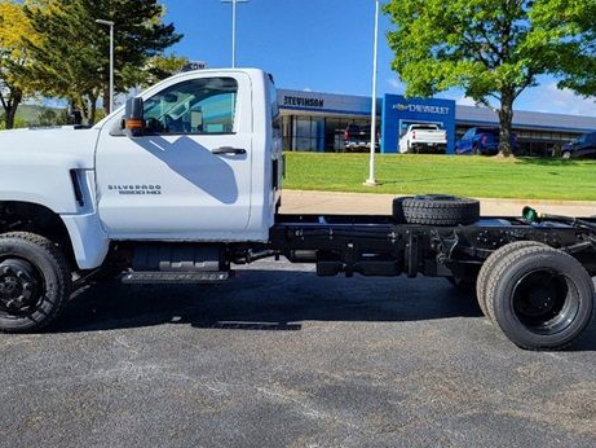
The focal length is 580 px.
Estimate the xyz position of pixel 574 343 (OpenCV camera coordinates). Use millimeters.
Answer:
(2354, 1014, 5000)

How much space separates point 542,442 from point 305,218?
317cm

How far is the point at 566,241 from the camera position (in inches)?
206

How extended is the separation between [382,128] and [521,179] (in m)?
20.8

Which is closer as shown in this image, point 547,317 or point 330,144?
point 547,317

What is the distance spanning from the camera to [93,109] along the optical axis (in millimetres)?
46136

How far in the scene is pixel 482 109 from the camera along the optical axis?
2184 inches

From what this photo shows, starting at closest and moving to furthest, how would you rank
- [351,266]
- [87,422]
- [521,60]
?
[87,422]
[351,266]
[521,60]

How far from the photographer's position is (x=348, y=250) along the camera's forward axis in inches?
208

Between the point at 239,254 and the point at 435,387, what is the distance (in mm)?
2108

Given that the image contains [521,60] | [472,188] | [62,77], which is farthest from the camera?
[62,77]

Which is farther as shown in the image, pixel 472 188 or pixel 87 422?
pixel 472 188

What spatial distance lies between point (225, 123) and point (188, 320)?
1887 mm

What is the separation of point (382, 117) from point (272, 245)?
126ft

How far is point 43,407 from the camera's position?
3696 mm

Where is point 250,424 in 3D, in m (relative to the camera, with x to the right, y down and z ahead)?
(-0.28, 1.18, 3.52)

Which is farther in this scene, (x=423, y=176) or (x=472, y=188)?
(x=423, y=176)

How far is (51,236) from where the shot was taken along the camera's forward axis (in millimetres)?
5584

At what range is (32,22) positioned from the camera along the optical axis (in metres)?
41.9

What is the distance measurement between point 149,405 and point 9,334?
6.54 ft

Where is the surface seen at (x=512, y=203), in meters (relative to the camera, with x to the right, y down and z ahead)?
(5.72, -0.54, 15.48)

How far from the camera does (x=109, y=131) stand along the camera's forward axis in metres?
4.93

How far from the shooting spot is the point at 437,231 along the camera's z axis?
518 cm
